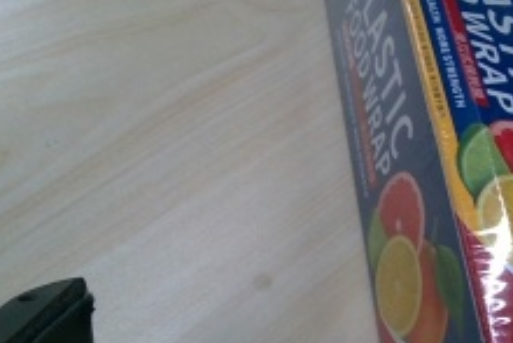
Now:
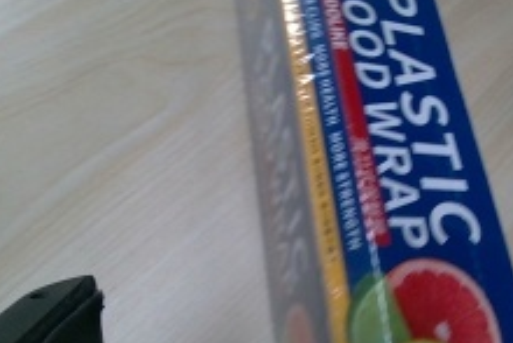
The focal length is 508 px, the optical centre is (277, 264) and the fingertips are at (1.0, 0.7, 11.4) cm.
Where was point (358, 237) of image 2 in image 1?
[463, 99]
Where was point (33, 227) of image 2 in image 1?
[144, 124]
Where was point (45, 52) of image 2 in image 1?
out of view
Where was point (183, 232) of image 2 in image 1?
[281, 135]
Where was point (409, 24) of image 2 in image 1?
out of view
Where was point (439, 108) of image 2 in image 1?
out of view
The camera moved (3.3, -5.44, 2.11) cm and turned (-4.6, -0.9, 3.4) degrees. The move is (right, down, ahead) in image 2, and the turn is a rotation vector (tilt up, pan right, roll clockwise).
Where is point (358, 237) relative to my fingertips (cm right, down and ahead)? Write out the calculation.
Same point in image 1: (463, 99)
Lens distortion: small
Corrected for the turn = (463, 99) rotated by (4.6, 0.9, -3.4) degrees = (466, 40)
Parallax in y = 40 - 237 = -197 px
Pixels from centre = 40 - 264 = -224 px
Depth = (focal length * move down - pixels from centre * move ahead) / parallax = (508 * (-5.44) - (-224) * 2.11) / (-197) = (-2763.52 - (-472.64)) / (-197) = -2290.88 / (-197) = 11.6 cm
Right of the camera = (x - centre x) * depth / focal length = (358 - 277) * 11.6 / 508 = 1.8 cm
Down from the camera = (y - centre y) * depth / focal length = (237 - 264) * 11.6 / 508 = -0.6 cm
Offset = (right, down, depth) - fingertips = (1.8, -0.6, 11.6) - (1.0, 0.7, 11.4) = (0.8, -1.3, 0.2) cm
Between the fingers? maybe
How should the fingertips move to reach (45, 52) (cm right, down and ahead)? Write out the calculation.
Same point in image 1: out of view, so can't triangulate
Estimated depth: about 18.5 cm
Right of the camera = (x - centre x) * depth / focal length = (45 - 277) * 18.5 / 508 = -8.4 cm
Down from the camera = (y - centre y) * depth / focal length = (52 - 264) * 18.5 / 508 = -7.7 cm
Offset = (right, down, depth) - fingertips = (-8.4, -7.7, 18.5) - (1.0, 0.7, 11.4) = (-9.4, -8.4, 7.1) cm
Between the fingers? no
